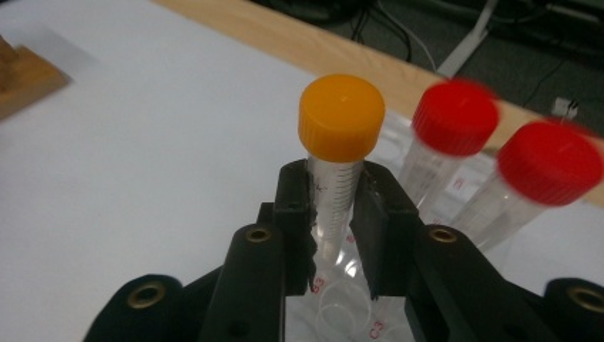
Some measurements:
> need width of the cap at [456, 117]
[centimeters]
2.0 centimeters
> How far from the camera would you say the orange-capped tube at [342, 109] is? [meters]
0.059 meters
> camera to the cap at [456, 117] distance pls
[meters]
0.080 meters
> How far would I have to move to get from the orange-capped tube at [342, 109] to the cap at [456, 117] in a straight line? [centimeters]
3.9 centimeters
